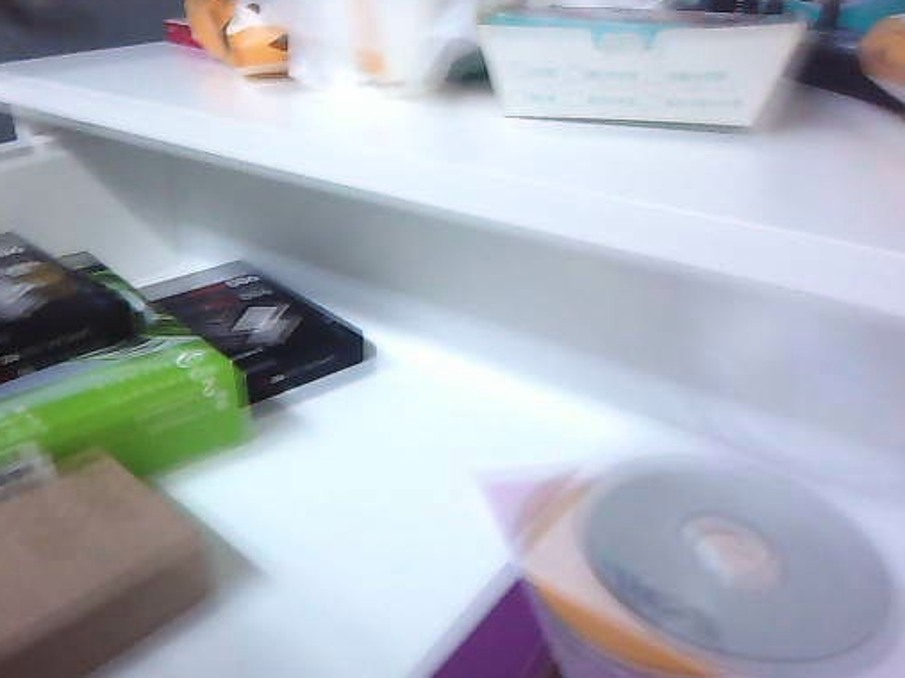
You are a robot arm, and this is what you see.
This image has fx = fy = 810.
> How far does the camera sit from the tissue box at column 561, row 63 (cm)? Answer in a sentence.
The tissue box at column 561, row 63 is at a depth of 34.9 centimetres.
> The tissue box at column 561, row 63: how long (cm)? Answer in a sentence.
At its longest, the tissue box at column 561, row 63 measures roughly 12.0 centimetres.
> What's the spatial distance between the disc at column 732, row 561 and the tissue box at column 561, row 63 (cm)? Answer in a sentence.
The Euclidean distance from the disc at column 732, row 561 to the tissue box at column 561, row 63 measures 21.9 centimetres.
